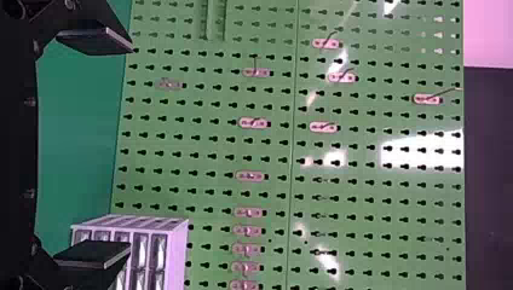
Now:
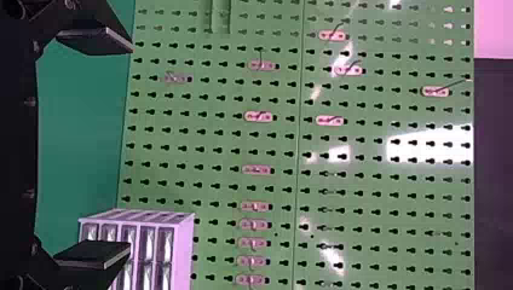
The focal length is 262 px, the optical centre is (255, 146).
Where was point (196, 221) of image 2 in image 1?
[190, 227]
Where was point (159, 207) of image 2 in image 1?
[152, 213]
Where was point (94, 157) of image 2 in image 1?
[88, 163]
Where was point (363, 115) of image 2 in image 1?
[356, 122]
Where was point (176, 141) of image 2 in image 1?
[170, 147]
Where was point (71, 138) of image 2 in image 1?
[65, 144]
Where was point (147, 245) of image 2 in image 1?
[140, 252]
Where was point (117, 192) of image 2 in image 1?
[111, 198]
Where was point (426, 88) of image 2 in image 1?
[417, 96]
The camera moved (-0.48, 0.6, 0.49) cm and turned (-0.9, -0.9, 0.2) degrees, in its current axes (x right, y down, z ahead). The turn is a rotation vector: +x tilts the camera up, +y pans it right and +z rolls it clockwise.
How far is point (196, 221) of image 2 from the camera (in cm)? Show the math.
Same point in image 1: (190, 227)
Lens distortion: small
Corrected for the turn = (190, 227) rotated by (0.9, 0.9, -0.2) degrees = (195, 222)
Shift in x = 195 - 196 = -1 px, too small to triangulate
Estimated depth ≈ 73.7 cm
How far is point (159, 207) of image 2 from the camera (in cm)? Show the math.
Same point in image 1: (152, 213)
Lens distortion: small
Corrected for the turn = (152, 213) rotated by (0.9, 0.9, -0.2) degrees = (157, 209)
Shift in x = 157 - 159 = -2 px, too small to triangulate
Estimated depth ≈ 72.4 cm
